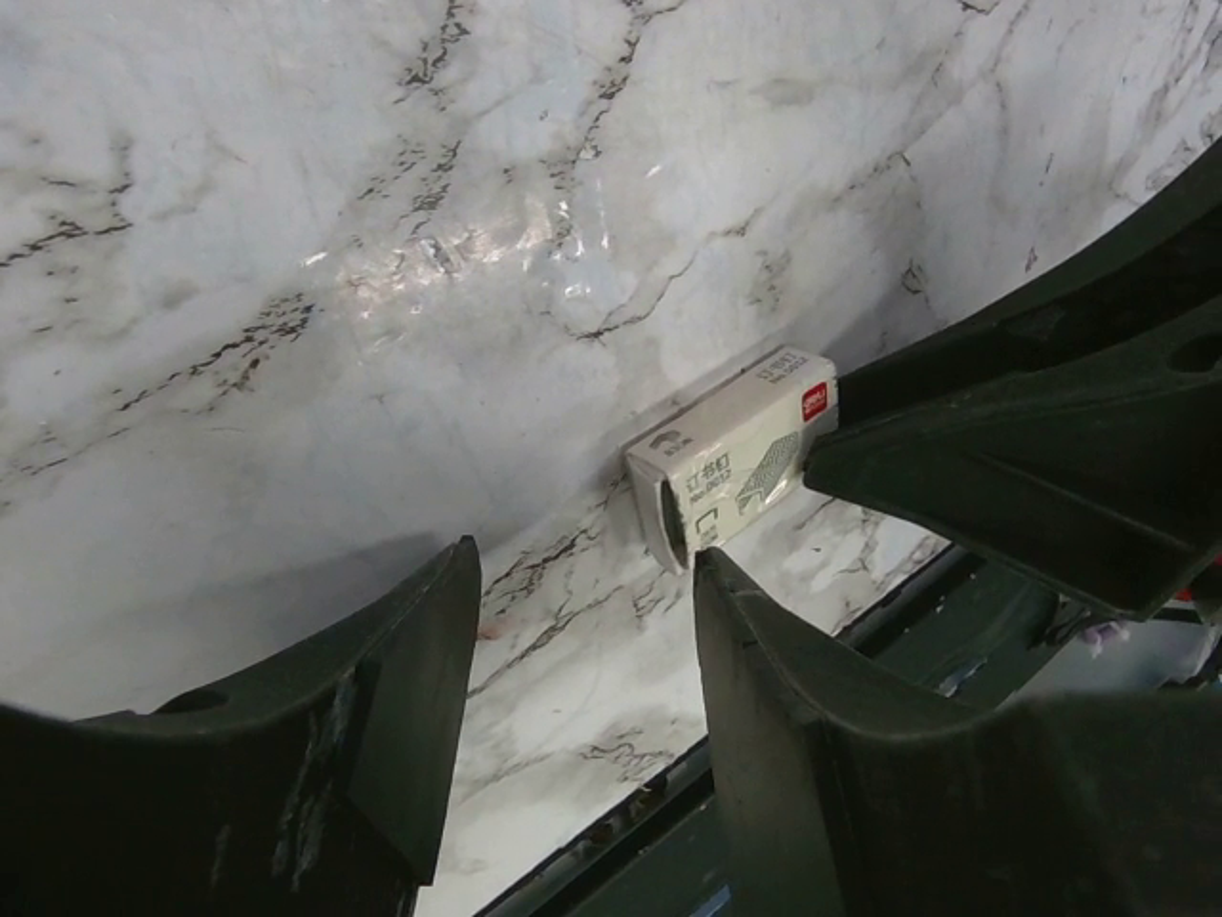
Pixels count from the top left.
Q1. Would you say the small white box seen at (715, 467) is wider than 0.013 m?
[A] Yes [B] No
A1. A

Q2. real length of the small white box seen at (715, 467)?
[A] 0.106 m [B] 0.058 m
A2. B

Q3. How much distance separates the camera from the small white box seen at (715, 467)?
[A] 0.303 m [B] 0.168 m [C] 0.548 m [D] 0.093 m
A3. B

